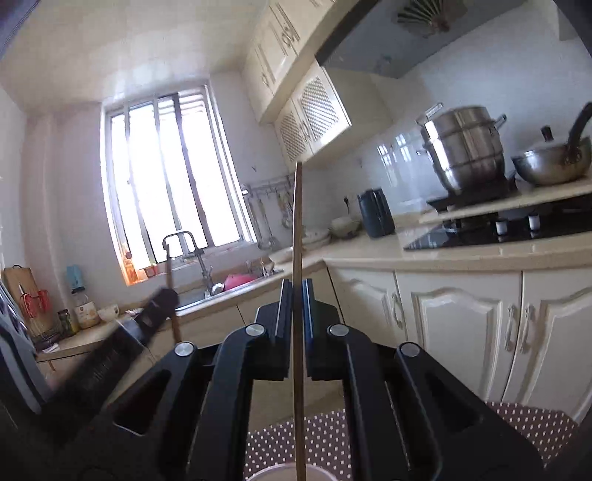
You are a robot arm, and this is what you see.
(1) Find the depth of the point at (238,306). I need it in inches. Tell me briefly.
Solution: I'd say 33.2 inches.
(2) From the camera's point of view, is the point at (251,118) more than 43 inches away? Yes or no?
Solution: yes
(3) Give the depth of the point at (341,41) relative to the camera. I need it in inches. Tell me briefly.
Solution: It's 23.2 inches away.
